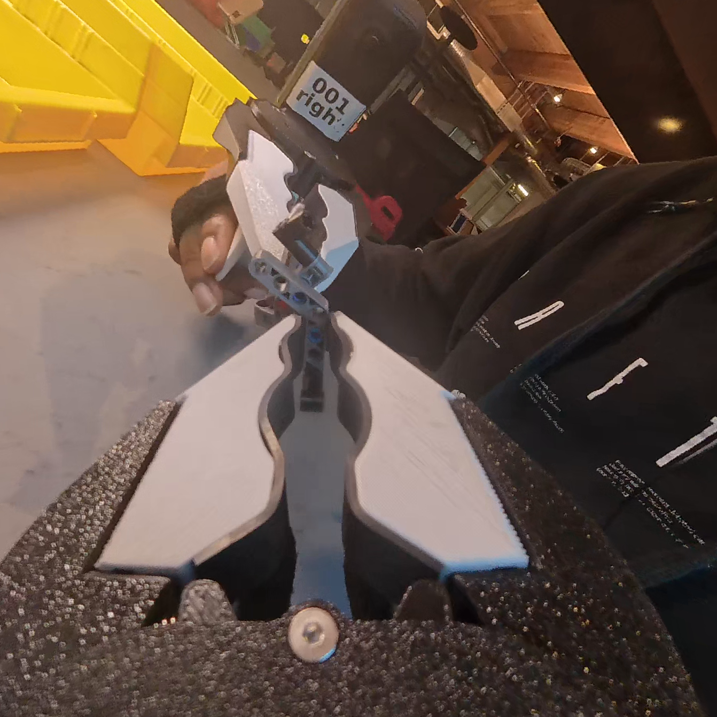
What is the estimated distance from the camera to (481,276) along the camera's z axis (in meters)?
0.394

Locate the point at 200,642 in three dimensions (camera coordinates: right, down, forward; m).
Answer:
(-0.019, 0.034, 0.050)

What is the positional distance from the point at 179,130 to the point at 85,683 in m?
0.406

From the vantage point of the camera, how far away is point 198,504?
0.231 feet

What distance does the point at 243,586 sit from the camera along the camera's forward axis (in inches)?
2.74

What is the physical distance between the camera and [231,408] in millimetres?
92

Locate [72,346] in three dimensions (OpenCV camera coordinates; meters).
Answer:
(-0.142, -0.006, 0.203)

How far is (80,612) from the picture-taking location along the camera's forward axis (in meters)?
0.055

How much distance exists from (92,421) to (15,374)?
3.6 cm

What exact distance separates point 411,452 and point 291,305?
7.8 cm

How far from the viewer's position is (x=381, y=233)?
1197 mm

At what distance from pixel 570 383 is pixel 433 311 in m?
0.176

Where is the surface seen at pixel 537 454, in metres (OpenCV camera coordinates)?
(0.106, 0.057, 0.266)

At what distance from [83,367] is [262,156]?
132mm

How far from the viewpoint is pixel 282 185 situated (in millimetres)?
189

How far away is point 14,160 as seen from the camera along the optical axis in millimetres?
271

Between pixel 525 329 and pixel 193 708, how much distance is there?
0.312 metres

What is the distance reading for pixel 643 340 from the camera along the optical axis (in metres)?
0.262
